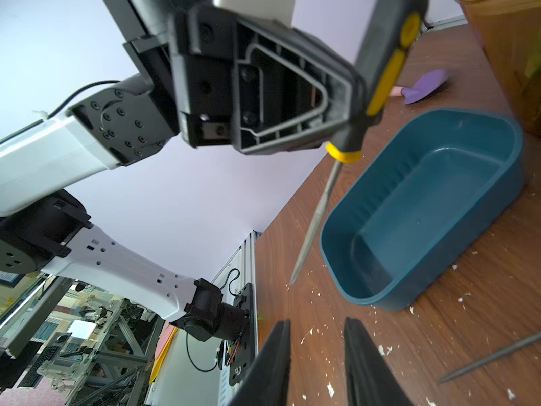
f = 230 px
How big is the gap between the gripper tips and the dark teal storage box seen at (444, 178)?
30.2 centimetres
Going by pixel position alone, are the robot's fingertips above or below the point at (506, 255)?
below
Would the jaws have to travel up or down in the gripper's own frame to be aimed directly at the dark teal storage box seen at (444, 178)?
down
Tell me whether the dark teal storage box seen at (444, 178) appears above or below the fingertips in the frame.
above
